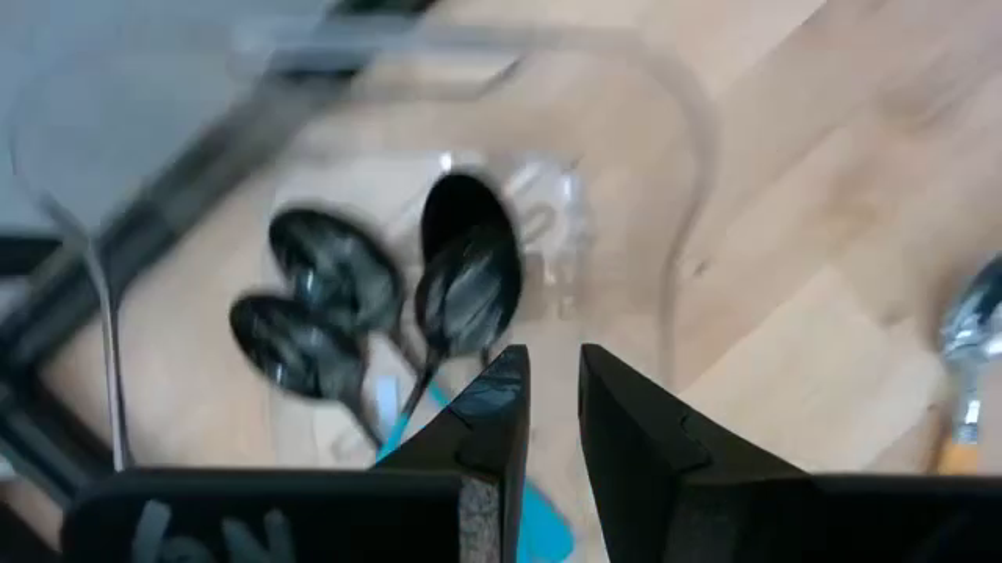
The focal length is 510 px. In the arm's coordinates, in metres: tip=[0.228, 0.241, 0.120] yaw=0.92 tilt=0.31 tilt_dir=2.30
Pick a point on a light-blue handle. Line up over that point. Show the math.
Light-blue handle: at (544, 530)
Going straight down, the gripper lands at: (515, 319)
Error right in the picture ≈ 0.016 m
Error up in the picture ≈ -0.105 m
Picture right, in the arm's axes = (cos(yaw), sin(yaw)) = (cos(0.92), sin(0.92)) = (0.606, 0.796)
Picture up, in the arm's axes = (-sin(yaw), cos(yaw)) = (-0.796, 0.606)
Move = error right × picture right + error up × picture up = 0.016 × (0.606, 0.796) + (-0.105) × (-0.796, 0.606) = (0.093, -0.051) m
New position = tip + move = (0.228, 0.241) + (0.093, -0.051) = (0.321, 0.190) m
Distance to move = √(0.093² + (-0.051)²) = 0.106 m
Already lined up (within 0.02 m)? 0.106 ≥ 0.02, so no
